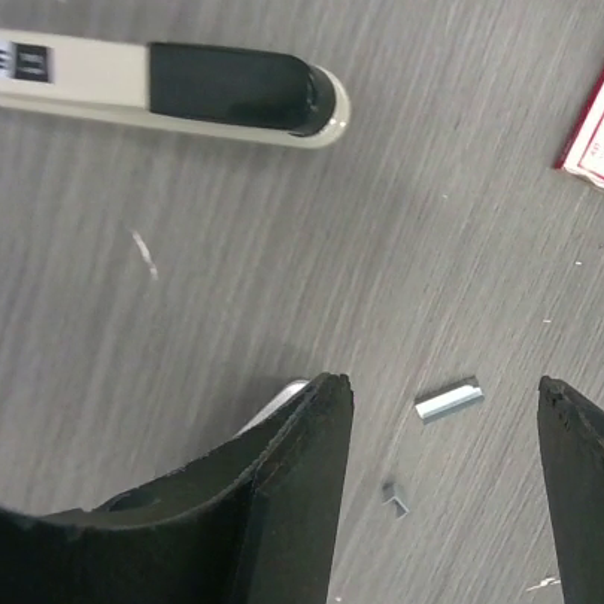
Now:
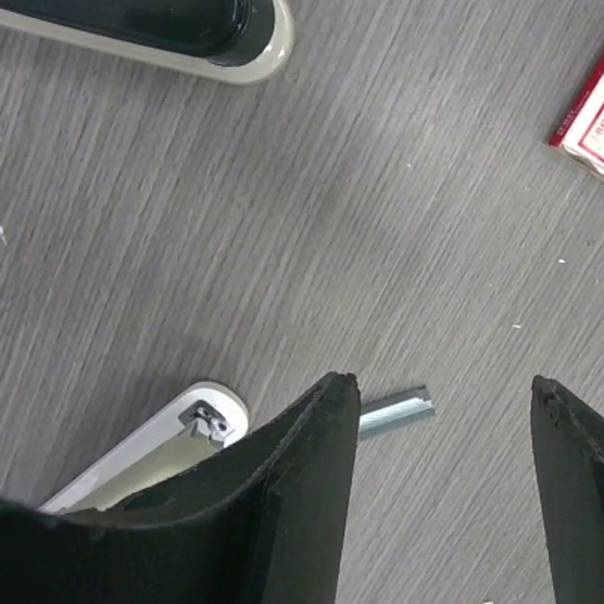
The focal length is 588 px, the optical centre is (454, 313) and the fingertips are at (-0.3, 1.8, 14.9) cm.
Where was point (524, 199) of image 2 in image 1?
[540, 214]
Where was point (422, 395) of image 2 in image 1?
[472, 384]
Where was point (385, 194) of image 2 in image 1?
[428, 220]
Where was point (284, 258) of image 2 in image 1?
[354, 277]
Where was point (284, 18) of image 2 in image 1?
[343, 98]
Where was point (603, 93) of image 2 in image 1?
[592, 123]
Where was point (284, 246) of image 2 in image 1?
[353, 268]
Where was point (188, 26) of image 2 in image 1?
[275, 111]
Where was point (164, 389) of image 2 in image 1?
[269, 387]
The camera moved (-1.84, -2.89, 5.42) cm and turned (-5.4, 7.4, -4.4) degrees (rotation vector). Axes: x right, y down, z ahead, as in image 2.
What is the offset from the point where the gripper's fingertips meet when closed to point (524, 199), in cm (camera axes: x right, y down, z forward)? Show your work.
Same point in image 1: (540, 214)
Lens distortion: small
Corrected for the turn = (540, 214) rotated by (5.4, -7.4, 4.4) degrees = (474, 161)
Disparity in x = 474 − 524 = -50 px
Pixels from centre = 474 − 454 = 20 px
Depth = (focal length × move right − pixels from centre × move ahead) / disparity = (588 × (-1.84) − 20 × 5.42) / (-50) = (-1081.92 − 108.4) / (-50) = -1190.32 / (-50) = 23.8 cm
Right of the camera = (x − centre x) × depth / focal length = (524 − 454) × 23.8 / 588 = 2.8 cm
Down from the camera = (y − centre y) × depth / focal length = (199 − 313) × 23.8 / 588 = -4.6 cm
From the fingertips = (right, down, depth) − fingertips = (2.8, -4.6, 23.8) − (-0.3, 1.8, 14.9) = (3.1, -6.4, 8.9) cm
Between the fingers? no
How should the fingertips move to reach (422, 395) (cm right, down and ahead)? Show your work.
Same point in image 1: (472, 384)
Lens distortion: small
Corrected for the turn = (472, 384) rotated by (5.4, -7.4, 4.4) degrees = (393, 327)
Disparity in y = 327 − 395 = -68 px
Pixels from centre = 327 − 313 = 14 px
Depth = (focal length × move down − pixels from centre × move ahead) / disparity = (588 × (-2.89) − 14 × 5.42) / (-68) = (-1699.32 − 75.88) / (-68) = -1775.2 / (-68) = 26.1 cm
Right of the camera = (x − centre x) × depth / focal length = (422 − 454) × 26.1 / 588 = -1.4 cm
Down from the camera = (y − centre y) × depth / focal length = (395 − 313) × 26.1 / 588 = 3.6 cm
From the fingertips = (right, down, depth) − fingertips = (-1.4, 3.6, 26.1) − (-0.3, 1.8, 14.9) = (-1.1, 1.8, 11.2) cm
Between the fingers? no
